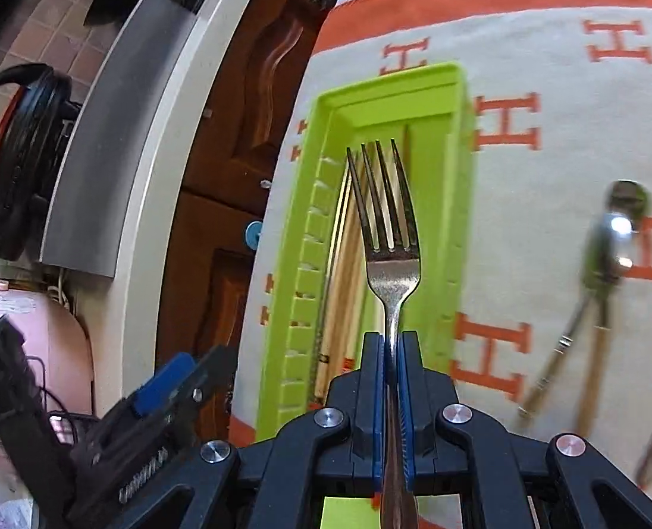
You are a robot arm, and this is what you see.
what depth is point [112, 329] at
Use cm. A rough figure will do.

33 cm

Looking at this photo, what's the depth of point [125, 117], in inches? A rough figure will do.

14 in

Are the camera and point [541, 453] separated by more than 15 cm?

no

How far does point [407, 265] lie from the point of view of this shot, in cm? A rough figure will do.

13 cm

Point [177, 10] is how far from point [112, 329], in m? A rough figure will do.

0.40 m

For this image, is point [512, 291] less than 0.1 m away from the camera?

no

